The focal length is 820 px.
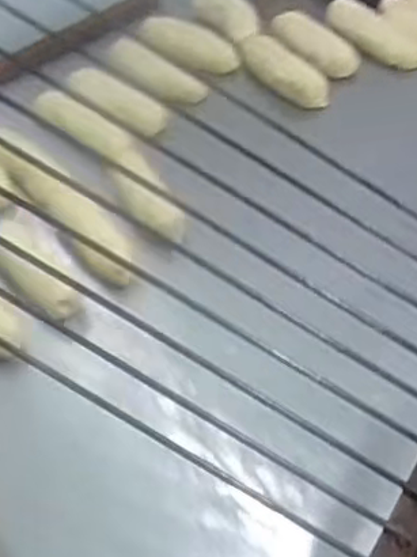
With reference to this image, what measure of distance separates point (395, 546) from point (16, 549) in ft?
1.248

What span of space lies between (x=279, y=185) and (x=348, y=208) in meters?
0.053

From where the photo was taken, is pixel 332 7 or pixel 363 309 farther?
pixel 332 7

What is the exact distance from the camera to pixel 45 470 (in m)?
0.747

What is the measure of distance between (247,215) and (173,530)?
298mm

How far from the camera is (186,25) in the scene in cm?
111.1

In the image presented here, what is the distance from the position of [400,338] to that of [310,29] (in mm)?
669

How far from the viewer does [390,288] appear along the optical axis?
22.28 inches

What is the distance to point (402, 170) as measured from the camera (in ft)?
3.387

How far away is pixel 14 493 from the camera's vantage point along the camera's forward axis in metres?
0.733

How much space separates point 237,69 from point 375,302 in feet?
2.017

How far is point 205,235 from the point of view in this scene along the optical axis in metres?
0.544

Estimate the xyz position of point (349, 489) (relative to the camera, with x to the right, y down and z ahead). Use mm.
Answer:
(119, 177, 671)

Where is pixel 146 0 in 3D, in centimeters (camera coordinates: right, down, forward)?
(-9.0, -39.2, 125.8)

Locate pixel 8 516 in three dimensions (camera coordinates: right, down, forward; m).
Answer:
(-0.181, 0.215, 0.723)

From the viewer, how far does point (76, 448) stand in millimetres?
759

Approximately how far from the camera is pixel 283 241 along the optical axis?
0.556 m

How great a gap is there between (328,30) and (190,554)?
2.367ft

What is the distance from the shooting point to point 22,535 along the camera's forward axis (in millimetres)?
722
